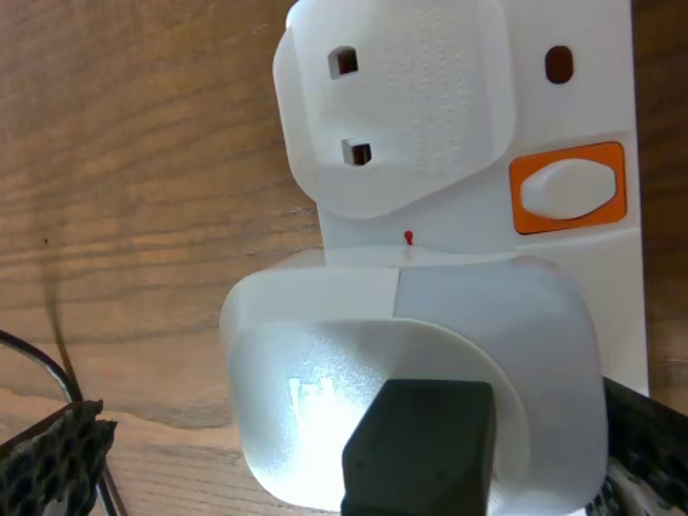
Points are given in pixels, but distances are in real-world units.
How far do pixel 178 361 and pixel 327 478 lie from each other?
102mm

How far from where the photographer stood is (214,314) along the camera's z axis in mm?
163

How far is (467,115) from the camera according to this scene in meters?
0.092

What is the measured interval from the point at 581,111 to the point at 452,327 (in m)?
0.052

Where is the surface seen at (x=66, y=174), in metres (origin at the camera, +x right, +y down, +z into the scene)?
(-0.107, -0.032, 0.171)

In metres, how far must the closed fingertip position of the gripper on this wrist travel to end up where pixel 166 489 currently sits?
0.137

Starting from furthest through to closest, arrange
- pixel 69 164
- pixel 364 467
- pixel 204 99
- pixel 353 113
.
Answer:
pixel 69 164
pixel 204 99
pixel 353 113
pixel 364 467

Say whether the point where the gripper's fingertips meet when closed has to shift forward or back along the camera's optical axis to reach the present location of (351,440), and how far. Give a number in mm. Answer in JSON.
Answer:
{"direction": "back", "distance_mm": 36}

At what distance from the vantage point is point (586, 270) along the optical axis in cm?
9.8

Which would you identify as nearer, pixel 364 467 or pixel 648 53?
pixel 364 467

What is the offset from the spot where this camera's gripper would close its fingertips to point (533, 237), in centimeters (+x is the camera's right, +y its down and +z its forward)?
(4.5, -3.9, 0.2)

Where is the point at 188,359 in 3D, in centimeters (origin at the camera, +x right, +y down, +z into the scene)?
(-5.9, 3.8, 17.2)

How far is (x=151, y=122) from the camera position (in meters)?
0.153

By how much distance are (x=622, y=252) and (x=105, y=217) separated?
0.164 meters

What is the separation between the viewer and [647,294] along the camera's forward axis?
0.117 meters

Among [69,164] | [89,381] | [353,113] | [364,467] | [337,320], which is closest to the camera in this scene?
[364,467]

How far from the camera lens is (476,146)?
93mm

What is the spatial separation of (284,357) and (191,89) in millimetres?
100

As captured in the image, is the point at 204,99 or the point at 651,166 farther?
the point at 204,99

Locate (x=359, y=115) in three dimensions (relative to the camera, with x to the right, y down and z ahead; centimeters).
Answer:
(0.3, -3.1, 10.1)

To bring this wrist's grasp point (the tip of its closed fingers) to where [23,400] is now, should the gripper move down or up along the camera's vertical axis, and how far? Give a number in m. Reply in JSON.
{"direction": "down", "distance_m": 0.035}

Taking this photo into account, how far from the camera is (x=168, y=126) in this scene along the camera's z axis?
0.151 m

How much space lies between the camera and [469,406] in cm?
6.5

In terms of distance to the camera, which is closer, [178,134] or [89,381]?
[178,134]

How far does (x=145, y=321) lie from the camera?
17.5 cm

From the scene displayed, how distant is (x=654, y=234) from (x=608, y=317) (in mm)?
28

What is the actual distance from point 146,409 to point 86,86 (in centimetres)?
12.7
